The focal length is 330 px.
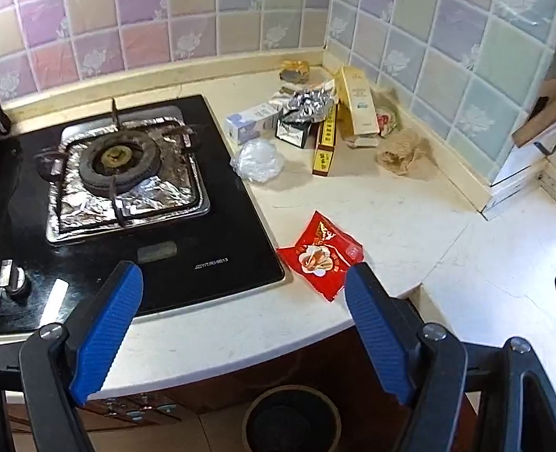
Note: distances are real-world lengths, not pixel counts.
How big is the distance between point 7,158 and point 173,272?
1.400 feet

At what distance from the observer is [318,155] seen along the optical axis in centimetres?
48.1

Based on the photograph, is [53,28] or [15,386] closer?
[15,386]

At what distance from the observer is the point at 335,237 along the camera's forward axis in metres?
0.407

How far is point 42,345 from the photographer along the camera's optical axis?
73mm

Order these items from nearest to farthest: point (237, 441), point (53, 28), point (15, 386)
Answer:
point (15, 386) < point (53, 28) < point (237, 441)

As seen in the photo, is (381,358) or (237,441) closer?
(381,358)

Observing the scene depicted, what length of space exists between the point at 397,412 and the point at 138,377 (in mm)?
461

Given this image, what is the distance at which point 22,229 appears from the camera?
368 mm

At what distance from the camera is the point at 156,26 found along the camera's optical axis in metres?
0.559

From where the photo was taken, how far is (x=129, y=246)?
37.9cm

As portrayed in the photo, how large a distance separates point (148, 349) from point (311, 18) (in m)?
0.755

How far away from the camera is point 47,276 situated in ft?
1.102

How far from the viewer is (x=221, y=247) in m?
0.394

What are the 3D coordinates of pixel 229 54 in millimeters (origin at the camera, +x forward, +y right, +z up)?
(669, -106, 389)

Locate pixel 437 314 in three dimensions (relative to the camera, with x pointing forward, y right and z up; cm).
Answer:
(37.7, 20.5, -11.8)

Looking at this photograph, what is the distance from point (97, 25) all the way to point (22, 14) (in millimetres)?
178

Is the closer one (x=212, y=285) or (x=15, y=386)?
(x=15, y=386)

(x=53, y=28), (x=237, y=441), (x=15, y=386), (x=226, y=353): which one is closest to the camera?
(x=15, y=386)

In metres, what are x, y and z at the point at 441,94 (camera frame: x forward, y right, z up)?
(0.489, 0.291, 0.216)

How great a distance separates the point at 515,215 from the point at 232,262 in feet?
1.684

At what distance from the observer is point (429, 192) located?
503 mm

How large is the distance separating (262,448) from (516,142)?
38.26 inches
